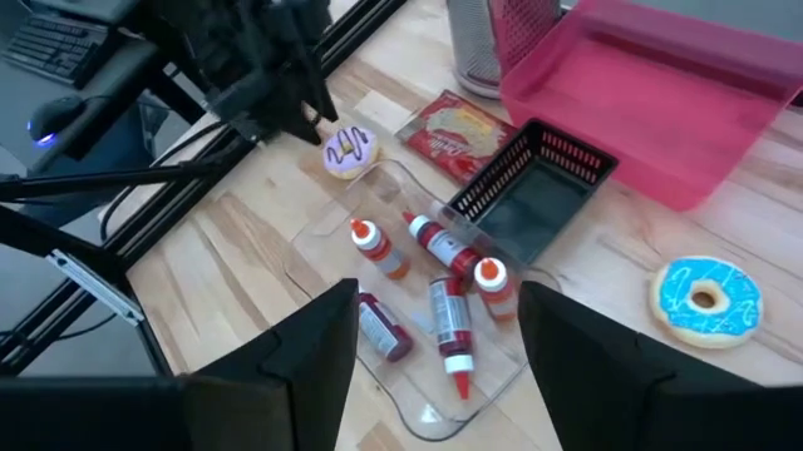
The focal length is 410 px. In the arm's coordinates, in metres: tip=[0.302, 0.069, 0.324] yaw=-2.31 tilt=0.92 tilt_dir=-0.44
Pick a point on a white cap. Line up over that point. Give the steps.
White cap: pixel (492, 286)
Going straight down, the gripper lands at: (538, 408)
Offset right in the image ≈ -0.018 m
Offset up in the image ≈ 0.089 m
Image right, in the arm's axes = (cos(yaw), sin(yaw)) = (cos(-2.31), sin(-2.31)) = (-0.674, -0.739)
Image up, in the arm's axes = (-sin(yaw), cos(yaw)) = (0.739, -0.674)
Move = offset right · image right + offset up · image up = -0.018 · (-0.674, -0.739) + 0.089 · (0.739, -0.674) = (0.078, -0.047) m
Goal = tip + move = (0.302, 0.069) + (0.078, -0.047) = (0.380, 0.022) m
Distance to move = √(0.078² + (-0.047)²) = 0.091 m
Already lined up (within 0.02 m)? 0.091 ≥ 0.02, so no
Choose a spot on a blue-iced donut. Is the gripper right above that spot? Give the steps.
Blue-iced donut: pixel (718, 323)
Going straight down, the gripper lands at: (538, 408)
Offset right in the image ≈ 0.158 m
Offset up in the image ≈ 0.059 m
Image right, in the arm's axes = (cos(yaw), sin(yaw)) = (cos(-2.31), sin(-2.31)) = (-0.674, -0.739)
Image up, in the arm's axes = (-sin(yaw), cos(yaw)) = (0.739, -0.674)
Move = offset right · image right + offset up · image up = 0.158 · (-0.674, -0.739) + 0.059 · (0.739, -0.674) = (-0.063, -0.157) m
Goal = tip + move = (0.302, 0.069) + (-0.063, -0.157) = (0.239, -0.088) m
Distance to move = √((-0.063)² + (-0.157)²) = 0.169 m
Lined up (within 0.02 m)? 0.169 ≥ 0.02, so no
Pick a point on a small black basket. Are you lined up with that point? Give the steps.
Small black basket: pixel (522, 198)
Going straight down, the gripper lands at: (538, 408)
Offset right in the image ≈ 0.016 m (measured parallel to the ground, though from here the point appears left of the landing spot)
Offset up in the image ≈ 0.229 m
Image right, in the arm's axes = (cos(yaw), sin(yaw)) = (cos(-2.31), sin(-2.31)) = (-0.674, -0.739)
Image up, in the arm's axes = (-sin(yaw), cos(yaw)) = (0.739, -0.674)
Move = offset right · image right + offset up · image up = 0.016 · (-0.674, -0.739) + 0.229 · (0.739, -0.674) = (0.158, -0.166) m
Goal = tip + move = (0.302, 0.069) + (0.158, -0.166) = (0.460, -0.097) m
Distance to move = √(0.158² + (-0.166)²) = 0.229 m
Lined up (within 0.02 m)? 0.229 ≥ 0.02, so no
